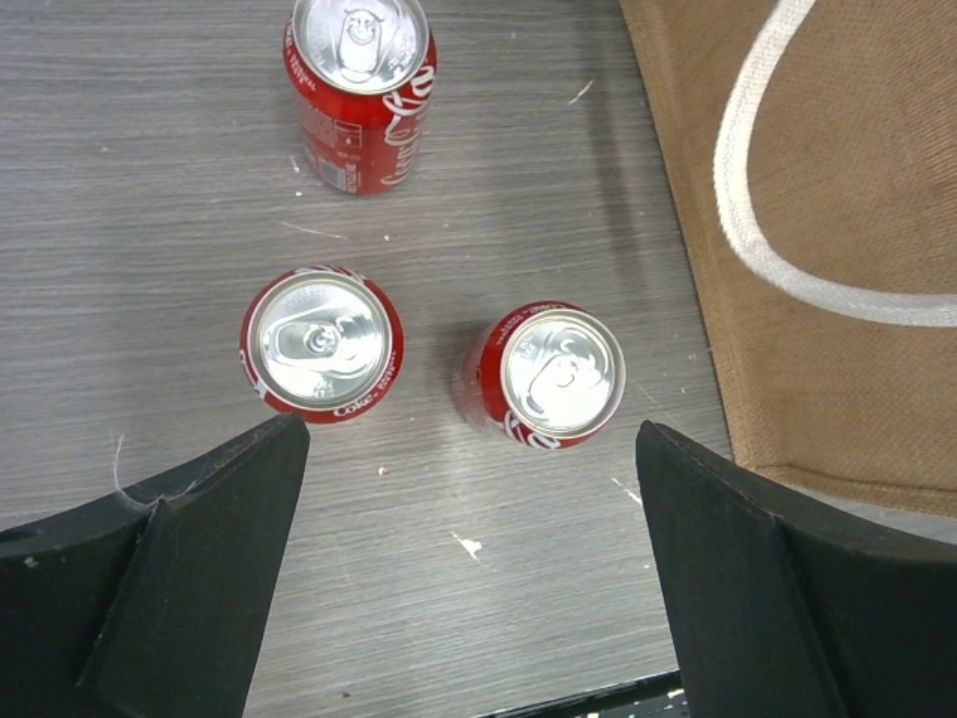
> Determine the left-right offset of the red can at (361, 59) from the fingertips. A rough figure will do.
2in left
> State whether the cream strap handle appears left or right of the gripper.
right
> Along the gripper's pointing direction, how far is the fingertip plane from the red can at (361, 59)? A rough figure will do.
6in
> gripper pushed 1.4in where it points... still short of the cream strap handle? Yes or no?
yes
